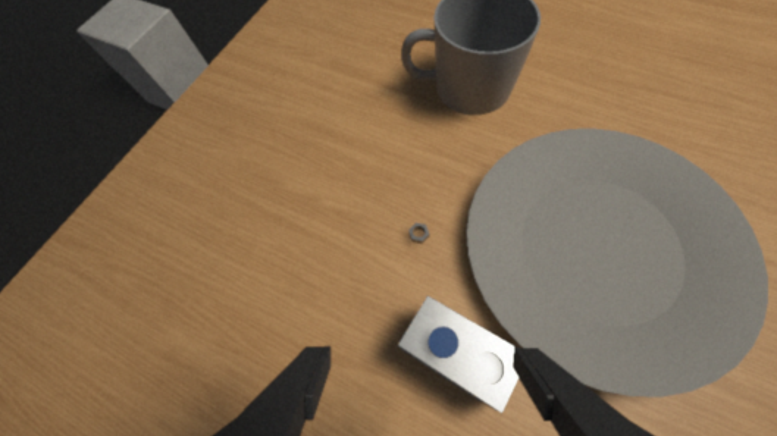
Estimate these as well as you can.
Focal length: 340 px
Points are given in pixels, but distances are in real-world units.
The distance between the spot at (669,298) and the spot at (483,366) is 0.168 meters.
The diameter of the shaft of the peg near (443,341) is 0.019 meters.
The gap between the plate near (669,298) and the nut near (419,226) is 0.033 meters.
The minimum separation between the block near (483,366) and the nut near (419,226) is 0.056 meters.
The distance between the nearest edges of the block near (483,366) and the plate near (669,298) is 0.009 meters.
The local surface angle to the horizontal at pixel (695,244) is 19°.
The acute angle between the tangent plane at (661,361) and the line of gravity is 76°.
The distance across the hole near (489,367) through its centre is 0.019 meters.
